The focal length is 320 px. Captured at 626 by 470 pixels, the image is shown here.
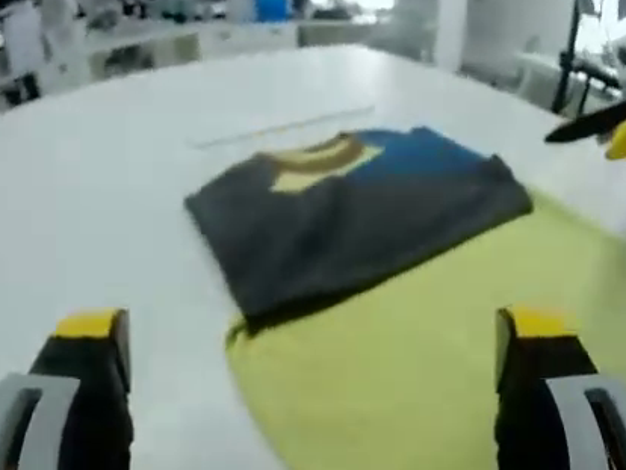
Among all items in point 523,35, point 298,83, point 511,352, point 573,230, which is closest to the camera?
point 511,352

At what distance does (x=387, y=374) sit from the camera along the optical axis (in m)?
0.17

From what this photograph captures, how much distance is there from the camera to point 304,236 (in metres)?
0.25

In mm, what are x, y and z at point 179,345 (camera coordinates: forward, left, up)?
(177, 80, -70)

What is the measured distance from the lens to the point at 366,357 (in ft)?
0.58

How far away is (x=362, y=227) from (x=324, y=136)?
18.9 cm

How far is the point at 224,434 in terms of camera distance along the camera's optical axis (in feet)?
0.45

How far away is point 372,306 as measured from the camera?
0.672 ft

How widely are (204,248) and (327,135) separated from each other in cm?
24.1

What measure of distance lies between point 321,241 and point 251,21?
106.58 inches

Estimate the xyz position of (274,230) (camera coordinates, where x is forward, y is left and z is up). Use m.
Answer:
(0.253, 0.030, 0.003)

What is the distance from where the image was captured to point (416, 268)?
0.23 m

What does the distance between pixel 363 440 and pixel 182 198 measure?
0.831 feet

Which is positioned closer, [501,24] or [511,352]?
[511,352]

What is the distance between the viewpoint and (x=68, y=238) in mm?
233

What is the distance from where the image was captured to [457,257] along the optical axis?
0.780 ft

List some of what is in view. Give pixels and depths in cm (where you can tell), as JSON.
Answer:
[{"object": "white table", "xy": [11, 231]}, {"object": "pale yellow template", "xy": [449, 345], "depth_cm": 18.0}, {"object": "folded garment", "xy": [351, 209], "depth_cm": 27.7}]

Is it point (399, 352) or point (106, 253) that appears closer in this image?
point (399, 352)
